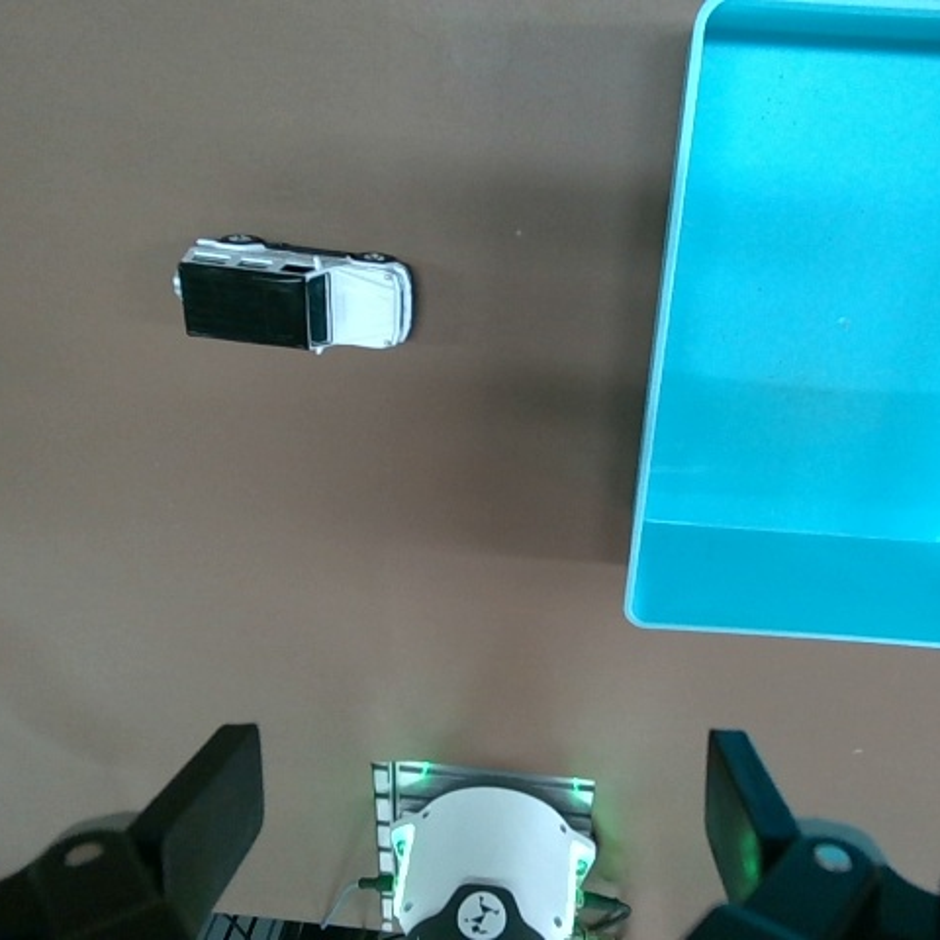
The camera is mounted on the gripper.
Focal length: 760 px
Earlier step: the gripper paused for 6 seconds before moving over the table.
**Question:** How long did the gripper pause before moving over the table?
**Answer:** It paused for 6 seconds.

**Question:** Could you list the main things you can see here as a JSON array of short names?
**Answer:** ["toy car", "blue bin", "gripper fingers", "white device with green lights", "cables", "brown surface"]

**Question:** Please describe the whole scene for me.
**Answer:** A white and black toy car sits on a plain brown surface, to the left of an empty blue bin. Two dark gripper fingers reach in from the bottom corners. Between them is a white device with glowing green lights and some cables.

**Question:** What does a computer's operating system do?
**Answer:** It manages the computer's hardware and lets other programs run on it.

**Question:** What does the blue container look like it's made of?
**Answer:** Smooth plastic

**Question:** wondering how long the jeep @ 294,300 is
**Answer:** 133 mm

